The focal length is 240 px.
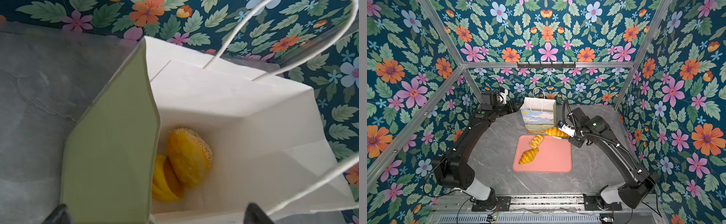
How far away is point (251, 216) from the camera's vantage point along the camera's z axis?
9.5 cm

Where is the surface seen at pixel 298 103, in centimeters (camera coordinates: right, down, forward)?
(13.2, -1.0, 27.8)

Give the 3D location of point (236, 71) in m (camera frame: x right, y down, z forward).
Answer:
(0.051, -0.035, 0.218)

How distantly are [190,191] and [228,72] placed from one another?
0.819ft

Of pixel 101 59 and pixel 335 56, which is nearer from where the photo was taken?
pixel 101 59

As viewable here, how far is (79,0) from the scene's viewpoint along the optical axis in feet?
1.249

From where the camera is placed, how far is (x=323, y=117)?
2.659 feet

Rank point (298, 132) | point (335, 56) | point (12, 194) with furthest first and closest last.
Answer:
1. point (335, 56)
2. point (12, 194)
3. point (298, 132)

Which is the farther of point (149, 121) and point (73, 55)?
point (73, 55)

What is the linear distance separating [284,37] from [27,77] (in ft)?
2.235

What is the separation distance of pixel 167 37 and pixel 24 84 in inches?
12.61

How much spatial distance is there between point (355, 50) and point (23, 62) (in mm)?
855

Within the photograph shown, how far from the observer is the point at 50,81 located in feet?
1.216

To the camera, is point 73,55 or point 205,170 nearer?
point 205,170

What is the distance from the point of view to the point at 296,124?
27.7 centimetres

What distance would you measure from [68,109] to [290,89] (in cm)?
32.0

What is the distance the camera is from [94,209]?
0.200 metres

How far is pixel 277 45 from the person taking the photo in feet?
2.487

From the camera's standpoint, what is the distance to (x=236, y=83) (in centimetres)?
23.7

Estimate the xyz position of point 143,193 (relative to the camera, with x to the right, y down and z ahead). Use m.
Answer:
(-0.021, 0.041, 0.137)

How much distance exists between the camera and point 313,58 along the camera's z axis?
2.675 feet

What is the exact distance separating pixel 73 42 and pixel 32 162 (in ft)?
0.683

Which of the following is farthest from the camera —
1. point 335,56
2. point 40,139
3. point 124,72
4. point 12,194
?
point 335,56
